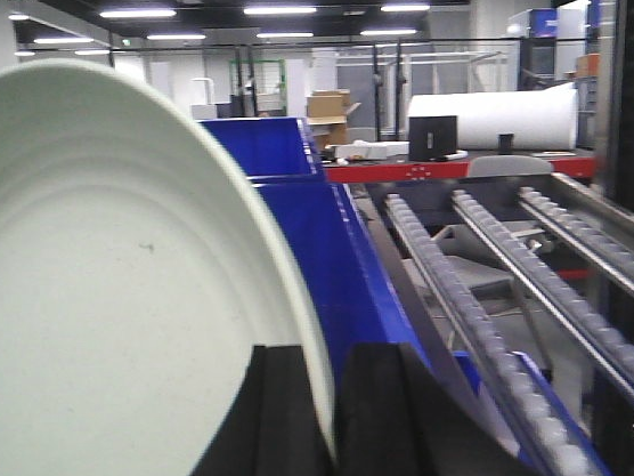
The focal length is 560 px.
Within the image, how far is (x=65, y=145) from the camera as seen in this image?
0.186 meters

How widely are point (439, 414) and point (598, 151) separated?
102.9 centimetres

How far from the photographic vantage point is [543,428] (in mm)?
558

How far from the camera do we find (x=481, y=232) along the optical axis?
40.80 inches

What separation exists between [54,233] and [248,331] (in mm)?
81

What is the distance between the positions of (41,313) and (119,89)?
8.5 centimetres

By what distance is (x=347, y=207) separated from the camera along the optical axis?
2.091 feet

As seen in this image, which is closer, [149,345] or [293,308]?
[293,308]

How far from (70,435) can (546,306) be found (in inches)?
30.53

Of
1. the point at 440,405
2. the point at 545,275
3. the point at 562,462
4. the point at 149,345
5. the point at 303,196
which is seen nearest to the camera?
the point at 440,405

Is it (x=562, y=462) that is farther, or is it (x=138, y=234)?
(x=562, y=462)

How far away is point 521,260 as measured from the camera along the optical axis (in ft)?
3.053

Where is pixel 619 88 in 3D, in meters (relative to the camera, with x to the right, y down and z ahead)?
(0.504, -0.249, 0.938)

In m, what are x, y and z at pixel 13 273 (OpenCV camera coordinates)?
(-0.105, 0.012, 0.201)

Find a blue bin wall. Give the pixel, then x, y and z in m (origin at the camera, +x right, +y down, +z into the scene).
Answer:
[320, 249], at (0.005, 0.015, 0.758)

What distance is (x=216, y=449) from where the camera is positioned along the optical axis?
85 mm

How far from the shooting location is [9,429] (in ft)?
0.644

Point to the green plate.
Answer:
[114, 305]

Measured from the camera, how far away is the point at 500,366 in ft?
2.245
